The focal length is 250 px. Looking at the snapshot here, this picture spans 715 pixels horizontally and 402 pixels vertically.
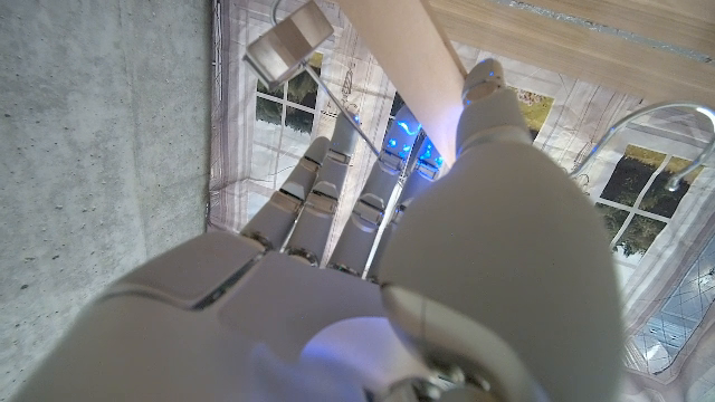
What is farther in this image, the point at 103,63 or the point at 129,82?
the point at 129,82

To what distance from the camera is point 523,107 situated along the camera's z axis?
56.6 centimetres

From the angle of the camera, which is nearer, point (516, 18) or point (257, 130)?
point (516, 18)

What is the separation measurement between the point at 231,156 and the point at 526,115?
2.595 ft

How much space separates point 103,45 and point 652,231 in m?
1.237

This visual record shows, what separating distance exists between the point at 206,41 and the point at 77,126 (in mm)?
343

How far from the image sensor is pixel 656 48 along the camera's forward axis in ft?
1.001

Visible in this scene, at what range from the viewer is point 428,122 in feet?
0.429

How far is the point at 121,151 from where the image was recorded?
54.3 centimetres

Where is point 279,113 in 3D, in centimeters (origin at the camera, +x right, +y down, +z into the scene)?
(-22.2, -24.2, 67.3)

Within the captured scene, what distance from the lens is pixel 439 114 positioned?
0.127 m

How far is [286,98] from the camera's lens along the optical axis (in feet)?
2.150

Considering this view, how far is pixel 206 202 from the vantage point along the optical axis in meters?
0.843

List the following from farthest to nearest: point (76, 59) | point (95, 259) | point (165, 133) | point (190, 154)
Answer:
point (190, 154) > point (165, 133) > point (95, 259) > point (76, 59)

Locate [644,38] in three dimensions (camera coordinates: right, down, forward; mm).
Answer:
(329, -185, 291)

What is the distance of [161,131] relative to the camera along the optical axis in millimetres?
623

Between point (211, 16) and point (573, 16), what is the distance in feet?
2.436

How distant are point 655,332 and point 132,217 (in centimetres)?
139.8

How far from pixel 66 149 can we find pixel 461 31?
750 millimetres

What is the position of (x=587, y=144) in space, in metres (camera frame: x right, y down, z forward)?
(0.517, -0.139, 0.570)

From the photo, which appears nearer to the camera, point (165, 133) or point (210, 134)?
point (165, 133)

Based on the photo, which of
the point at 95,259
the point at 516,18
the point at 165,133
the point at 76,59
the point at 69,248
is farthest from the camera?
the point at 165,133

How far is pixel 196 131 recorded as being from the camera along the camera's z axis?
73.3 cm
